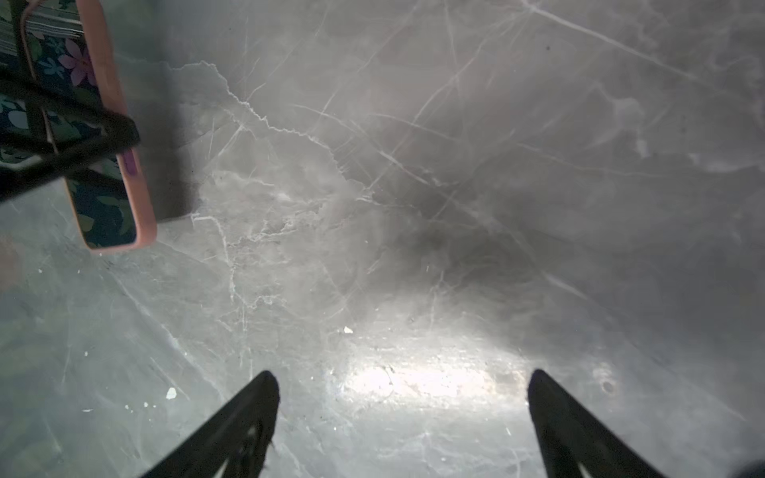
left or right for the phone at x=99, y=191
Left!
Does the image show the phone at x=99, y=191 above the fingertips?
Yes.
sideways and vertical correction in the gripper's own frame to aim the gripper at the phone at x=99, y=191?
Left by 190 mm; up by 32 mm.
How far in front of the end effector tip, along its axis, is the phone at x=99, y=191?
Approx. 105 mm.
